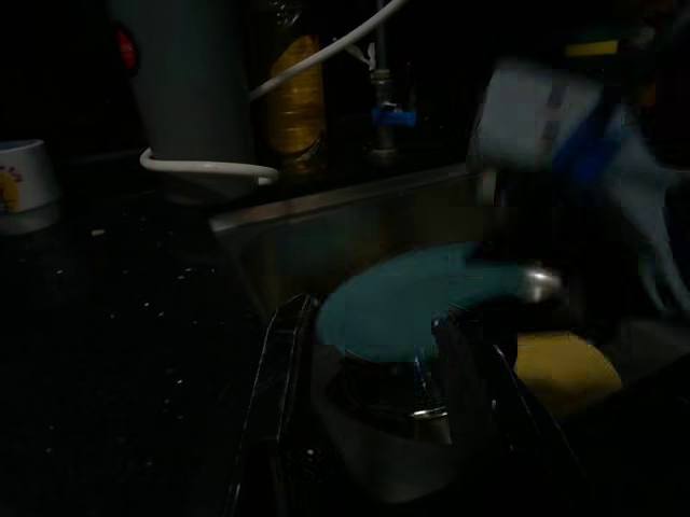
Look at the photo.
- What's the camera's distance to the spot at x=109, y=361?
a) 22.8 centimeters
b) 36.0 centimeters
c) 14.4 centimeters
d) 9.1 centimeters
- a)
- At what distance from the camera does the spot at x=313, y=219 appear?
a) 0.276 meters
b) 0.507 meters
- b)
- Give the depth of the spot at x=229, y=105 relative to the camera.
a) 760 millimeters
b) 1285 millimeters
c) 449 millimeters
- c)
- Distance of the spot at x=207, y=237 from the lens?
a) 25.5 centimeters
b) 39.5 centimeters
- b)
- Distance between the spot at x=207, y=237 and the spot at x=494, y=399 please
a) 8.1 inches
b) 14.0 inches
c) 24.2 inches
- b)
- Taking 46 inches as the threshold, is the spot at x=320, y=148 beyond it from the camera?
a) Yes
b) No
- b)
